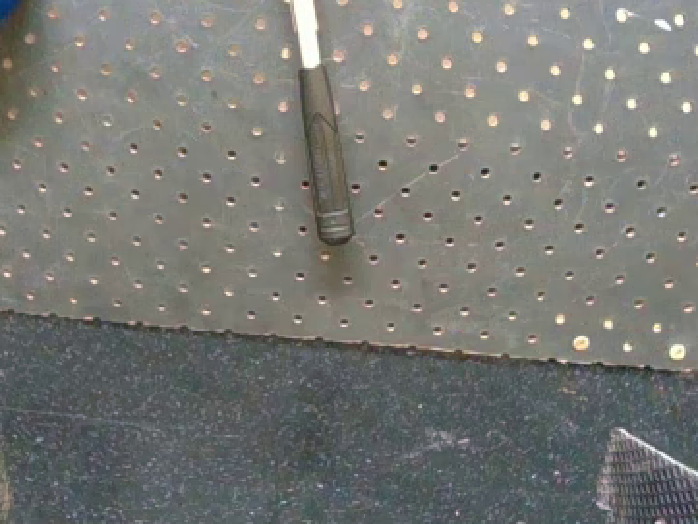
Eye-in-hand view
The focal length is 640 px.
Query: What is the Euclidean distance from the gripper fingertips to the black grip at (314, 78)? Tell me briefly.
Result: My estimate: 233 millimetres.
